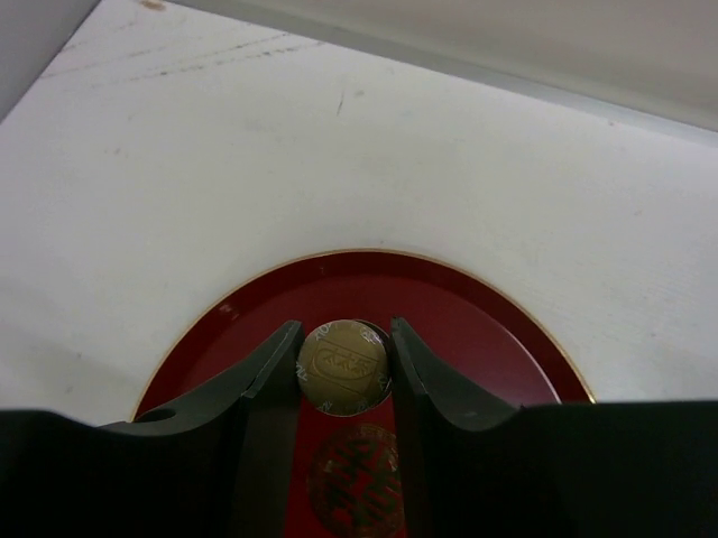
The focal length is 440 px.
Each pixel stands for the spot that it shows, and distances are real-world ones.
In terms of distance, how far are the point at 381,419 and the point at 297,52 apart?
337 millimetres

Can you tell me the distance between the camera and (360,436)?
0.947ft

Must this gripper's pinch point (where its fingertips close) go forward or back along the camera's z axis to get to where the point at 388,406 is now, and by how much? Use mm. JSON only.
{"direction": "forward", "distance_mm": 146}

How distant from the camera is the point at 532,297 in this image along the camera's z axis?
31.8cm

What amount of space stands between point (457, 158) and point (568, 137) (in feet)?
0.312

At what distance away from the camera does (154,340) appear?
1.059 ft

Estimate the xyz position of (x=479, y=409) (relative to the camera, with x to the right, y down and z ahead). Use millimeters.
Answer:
(20, 23, 74)

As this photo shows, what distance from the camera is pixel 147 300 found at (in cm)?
33.4

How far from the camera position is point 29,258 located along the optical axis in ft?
1.160

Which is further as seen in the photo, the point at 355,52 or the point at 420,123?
the point at 355,52

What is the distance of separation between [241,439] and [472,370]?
9.75 inches

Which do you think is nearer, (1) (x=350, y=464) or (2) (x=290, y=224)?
(1) (x=350, y=464)

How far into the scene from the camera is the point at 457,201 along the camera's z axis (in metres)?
0.349

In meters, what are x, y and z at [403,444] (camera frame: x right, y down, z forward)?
(0.011, 0.044, 0.112)

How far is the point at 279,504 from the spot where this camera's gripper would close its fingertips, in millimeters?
58

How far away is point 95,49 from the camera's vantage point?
431 mm

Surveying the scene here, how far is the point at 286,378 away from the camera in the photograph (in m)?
0.115

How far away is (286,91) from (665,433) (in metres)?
0.416

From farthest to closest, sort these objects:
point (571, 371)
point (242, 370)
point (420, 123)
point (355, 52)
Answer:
1. point (355, 52)
2. point (420, 123)
3. point (571, 371)
4. point (242, 370)

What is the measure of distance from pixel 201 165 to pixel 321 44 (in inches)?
6.47

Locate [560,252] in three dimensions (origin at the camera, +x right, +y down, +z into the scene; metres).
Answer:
(0.149, -0.015, 0.328)

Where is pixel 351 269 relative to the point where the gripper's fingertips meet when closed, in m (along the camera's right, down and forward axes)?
(-0.002, -0.022, 0.169)

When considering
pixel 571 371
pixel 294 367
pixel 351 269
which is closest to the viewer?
pixel 294 367

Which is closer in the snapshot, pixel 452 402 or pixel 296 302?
pixel 452 402

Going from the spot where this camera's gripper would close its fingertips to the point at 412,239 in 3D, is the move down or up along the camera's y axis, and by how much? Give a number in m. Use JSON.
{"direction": "up", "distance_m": 0.045}

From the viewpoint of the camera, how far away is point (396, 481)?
278 millimetres

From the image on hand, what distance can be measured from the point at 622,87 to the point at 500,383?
27.6 centimetres
